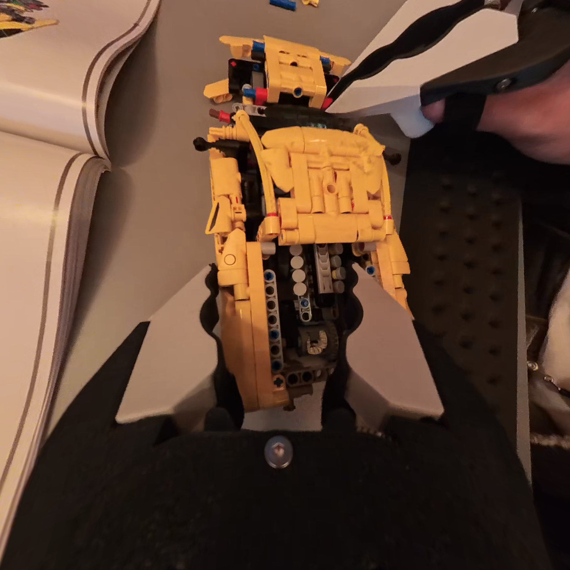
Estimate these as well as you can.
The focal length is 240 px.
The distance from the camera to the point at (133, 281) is 0.15 meters.
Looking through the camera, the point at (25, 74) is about 0.13 meters away.
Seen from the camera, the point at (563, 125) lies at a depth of 0.15 meters.
